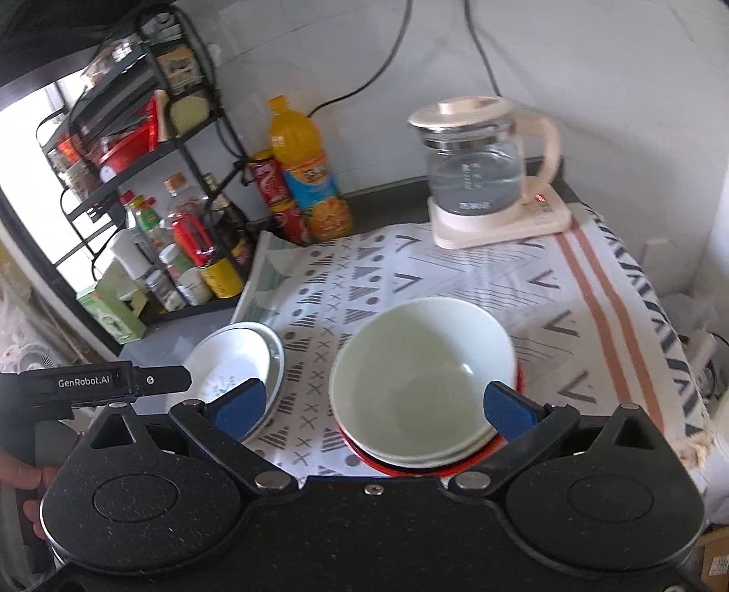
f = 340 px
I'd like the distance from the camera to the juice bottle @ [305, 173]. Use cm.
Answer:
52.5cm
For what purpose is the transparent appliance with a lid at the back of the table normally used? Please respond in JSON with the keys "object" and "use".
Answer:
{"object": "electric glass kettle", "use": "heating or boiling water"}
From the camera's point of view, is the bowls @ [424, 378] more than 80cm away? Yes or no?
Answer:
no
Estimate how far the juice bottle @ [305, 173] lies from the kettle @ [483, 173] in the physical scene. Use cm.
Answer:
28.3cm
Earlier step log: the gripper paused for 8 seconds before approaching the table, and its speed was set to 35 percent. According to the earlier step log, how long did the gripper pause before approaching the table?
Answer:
The gripper paused for 8 seconds.
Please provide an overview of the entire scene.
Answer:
A table covered with a patterned cloth stands against a pale wall, holding stacked dishes and an electric glass kettle on its base. To the left, a black rack holds assorted bottles and containers, with a large bottle of orange drink and red cans nearby. A black two-jawed gripper with blue pads extends into the foreground.
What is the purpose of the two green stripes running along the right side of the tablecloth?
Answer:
The stripes are reddish-brown; they appear decorative.
